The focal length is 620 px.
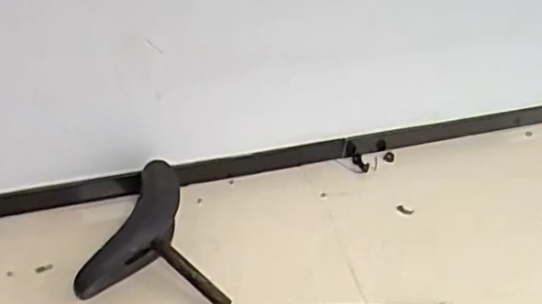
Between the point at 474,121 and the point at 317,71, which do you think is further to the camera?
the point at 474,121

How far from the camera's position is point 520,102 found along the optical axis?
1.21 meters

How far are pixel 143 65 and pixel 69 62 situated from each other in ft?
0.31

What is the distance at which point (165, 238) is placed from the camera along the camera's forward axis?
2.951 ft

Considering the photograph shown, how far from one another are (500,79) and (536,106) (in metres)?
0.15

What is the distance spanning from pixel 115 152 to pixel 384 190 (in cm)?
48.7

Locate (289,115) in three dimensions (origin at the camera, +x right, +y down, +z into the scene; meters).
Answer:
(0.031, -0.061, 1.040)

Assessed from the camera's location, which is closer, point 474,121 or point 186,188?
point 186,188

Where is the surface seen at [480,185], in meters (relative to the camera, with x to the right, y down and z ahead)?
(0.395, 0.063, 1.160)

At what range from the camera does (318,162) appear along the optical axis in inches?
44.01

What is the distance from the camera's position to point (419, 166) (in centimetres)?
117.0

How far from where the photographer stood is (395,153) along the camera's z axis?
45.79 inches

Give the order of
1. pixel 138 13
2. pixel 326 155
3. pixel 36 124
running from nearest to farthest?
pixel 138 13 → pixel 36 124 → pixel 326 155

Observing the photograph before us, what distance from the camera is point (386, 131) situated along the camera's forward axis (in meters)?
1.13

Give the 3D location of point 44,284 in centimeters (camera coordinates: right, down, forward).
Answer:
(-32.2, 18.8, 90.0)

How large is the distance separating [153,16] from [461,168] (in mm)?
655

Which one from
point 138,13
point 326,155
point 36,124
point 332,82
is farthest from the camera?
point 326,155

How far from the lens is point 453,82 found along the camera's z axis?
3.592 ft

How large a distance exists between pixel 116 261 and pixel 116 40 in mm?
295

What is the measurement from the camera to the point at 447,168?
1.18 metres

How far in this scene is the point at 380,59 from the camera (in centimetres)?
97.4

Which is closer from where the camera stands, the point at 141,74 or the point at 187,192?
the point at 141,74

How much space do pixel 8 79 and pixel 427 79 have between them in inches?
25.85
